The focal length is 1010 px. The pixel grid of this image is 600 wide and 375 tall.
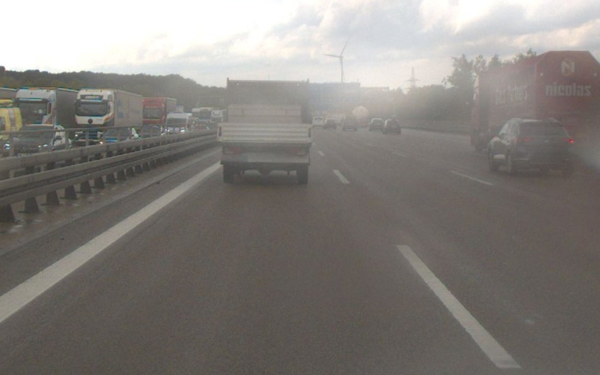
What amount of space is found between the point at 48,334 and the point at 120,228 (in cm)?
640

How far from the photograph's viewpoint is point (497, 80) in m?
45.6

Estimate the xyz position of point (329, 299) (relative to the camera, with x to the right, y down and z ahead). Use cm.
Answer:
(24, 87, 835)

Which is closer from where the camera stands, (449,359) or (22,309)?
(449,359)

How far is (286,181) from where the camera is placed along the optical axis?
76.4ft

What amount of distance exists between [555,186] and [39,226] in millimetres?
12812

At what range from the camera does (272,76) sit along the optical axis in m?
23.3

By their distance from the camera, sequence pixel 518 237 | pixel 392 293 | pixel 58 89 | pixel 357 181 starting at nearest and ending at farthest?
pixel 392 293
pixel 518 237
pixel 357 181
pixel 58 89

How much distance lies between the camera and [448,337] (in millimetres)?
7020

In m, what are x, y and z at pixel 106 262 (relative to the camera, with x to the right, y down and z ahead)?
(-1.93, 0.71, 10.26)

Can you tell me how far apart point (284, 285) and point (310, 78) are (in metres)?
14.7

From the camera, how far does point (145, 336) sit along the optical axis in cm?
712

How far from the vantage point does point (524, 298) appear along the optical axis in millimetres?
8501

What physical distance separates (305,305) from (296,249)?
332 cm

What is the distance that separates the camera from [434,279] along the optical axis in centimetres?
943

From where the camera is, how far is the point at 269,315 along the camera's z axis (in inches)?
302

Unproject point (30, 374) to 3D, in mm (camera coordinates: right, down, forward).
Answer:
(-1549, 1023, 5952)

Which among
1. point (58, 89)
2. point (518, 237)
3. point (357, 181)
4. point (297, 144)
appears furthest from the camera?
point (58, 89)

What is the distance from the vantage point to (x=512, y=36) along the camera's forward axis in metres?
37.5

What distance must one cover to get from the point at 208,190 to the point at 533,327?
13905mm

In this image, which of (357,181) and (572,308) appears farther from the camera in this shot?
(357,181)

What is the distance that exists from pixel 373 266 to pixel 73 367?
4525mm

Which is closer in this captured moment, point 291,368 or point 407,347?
point 291,368
